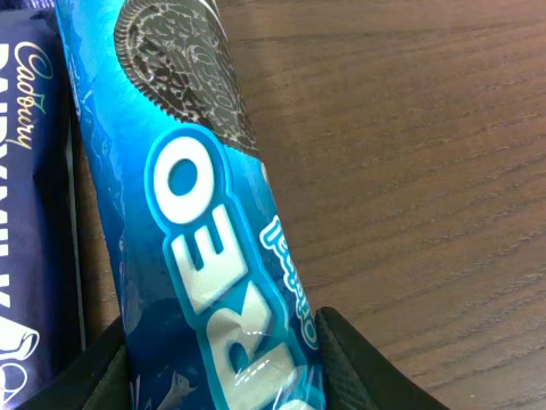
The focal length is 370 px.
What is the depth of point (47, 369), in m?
0.087
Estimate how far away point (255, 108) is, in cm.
12.4
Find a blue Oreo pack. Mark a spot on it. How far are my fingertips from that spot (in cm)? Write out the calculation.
Where the fingertips would meet: pixel (223, 338), depth ≈ 9.5 cm
Blue Oreo pack: pixel (221, 328), depth ≈ 7.1 cm
Forward = object depth − fingertip depth = 7.1 − 9.5 = -2.4 cm
Right of the fingertips ≈ 0.0 cm
Down from the fingertips ≈ -1.1 cm
Distance = √(forward² + right² + down²) = √((-2.4)² + 0.0² + (-1.1)²) = 2.6 cm
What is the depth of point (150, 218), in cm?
7.6
